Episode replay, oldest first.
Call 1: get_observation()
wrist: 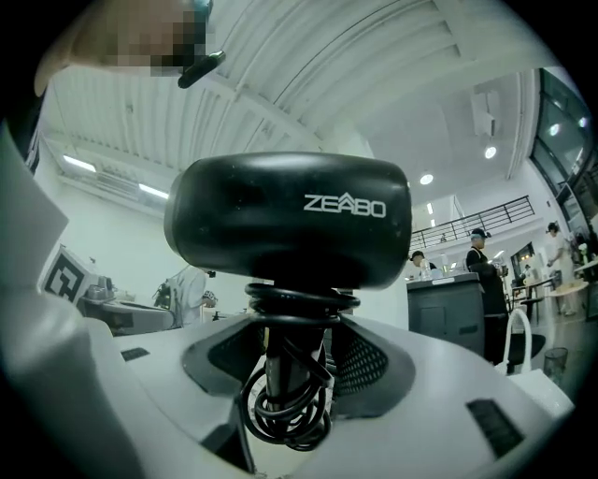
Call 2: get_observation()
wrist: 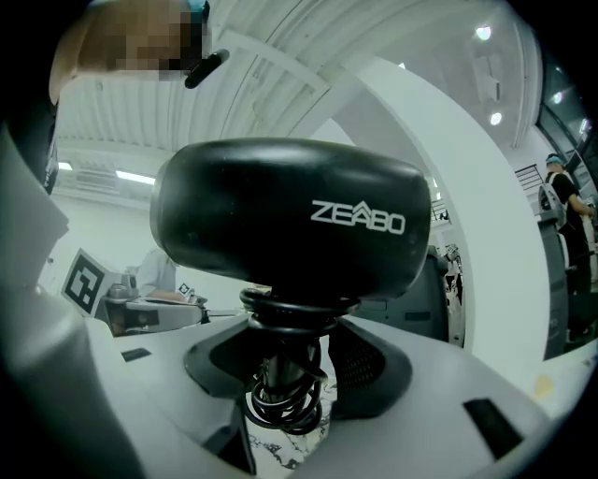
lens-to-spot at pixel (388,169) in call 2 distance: 2.4 inches.
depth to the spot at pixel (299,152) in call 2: 2.4 inches.
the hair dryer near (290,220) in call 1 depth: 2.6 inches.
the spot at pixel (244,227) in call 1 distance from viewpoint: 2.7 inches.
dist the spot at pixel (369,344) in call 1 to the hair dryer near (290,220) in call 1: 3.1 inches.
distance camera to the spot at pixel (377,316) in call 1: 20.6 inches.
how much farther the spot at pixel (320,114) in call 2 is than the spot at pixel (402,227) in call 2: 38.7 inches.
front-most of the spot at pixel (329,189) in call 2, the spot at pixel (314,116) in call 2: The spot at pixel (329,189) in call 2.
